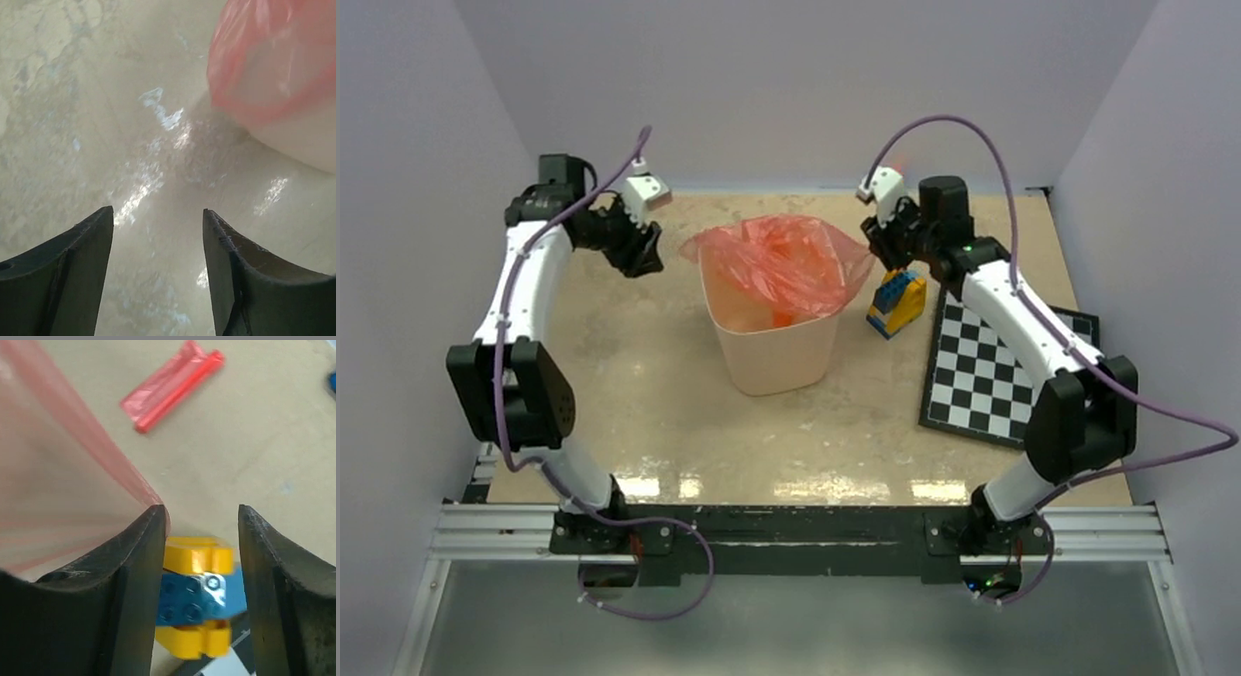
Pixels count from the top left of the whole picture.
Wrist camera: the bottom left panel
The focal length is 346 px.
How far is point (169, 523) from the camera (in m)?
0.35
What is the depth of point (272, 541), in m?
0.10
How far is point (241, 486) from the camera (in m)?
0.38
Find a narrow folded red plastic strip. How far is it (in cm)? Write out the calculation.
Location: (171, 385)
Opposite edges: (130, 418), (205, 352)
Span in the image = sqrt((205 - 130)**2 + (418 - 352)**2) = 100 px
True span ~ 11.2 cm
Distance = focal length * true span / span in the image = 346 * 11.2 / 100 = 38.8 cm
